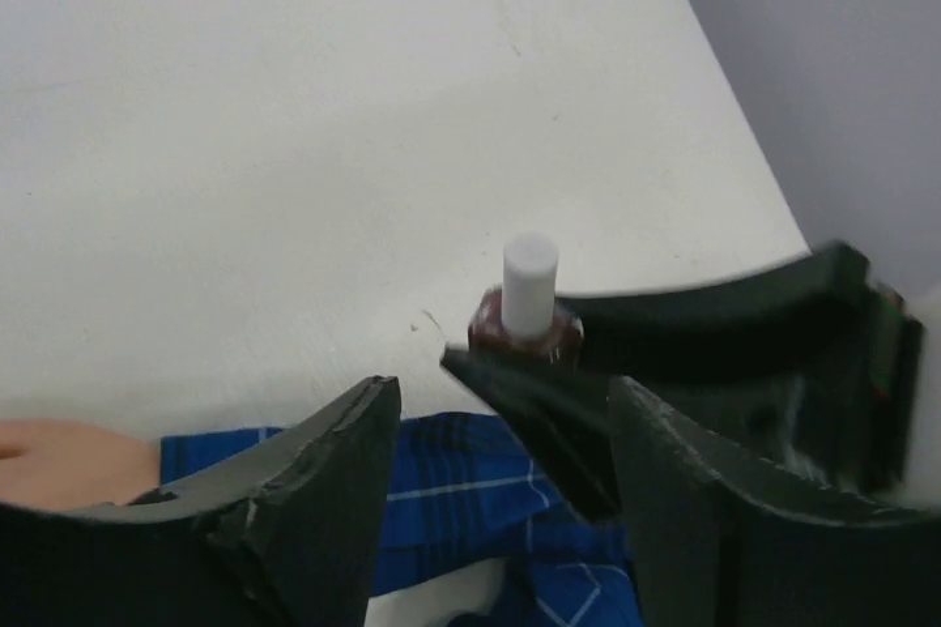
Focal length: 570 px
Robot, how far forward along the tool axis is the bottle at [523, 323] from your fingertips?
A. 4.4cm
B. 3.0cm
B.
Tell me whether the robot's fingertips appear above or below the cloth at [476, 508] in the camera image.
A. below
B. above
B.
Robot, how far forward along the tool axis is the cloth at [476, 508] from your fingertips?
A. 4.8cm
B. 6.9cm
A.
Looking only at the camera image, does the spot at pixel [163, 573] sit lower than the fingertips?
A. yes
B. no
A.
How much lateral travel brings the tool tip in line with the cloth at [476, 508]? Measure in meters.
left 0.018m
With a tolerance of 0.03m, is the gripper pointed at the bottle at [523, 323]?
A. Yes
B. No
A.
